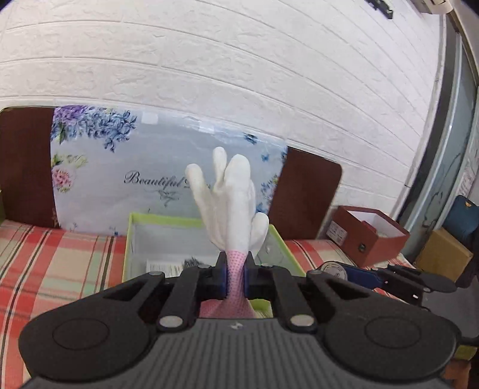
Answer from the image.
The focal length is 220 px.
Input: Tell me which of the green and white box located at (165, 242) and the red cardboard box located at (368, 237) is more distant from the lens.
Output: The red cardboard box.
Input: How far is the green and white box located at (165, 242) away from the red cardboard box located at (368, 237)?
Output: 502 millimetres.
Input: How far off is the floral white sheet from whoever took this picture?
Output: 349 millimetres.
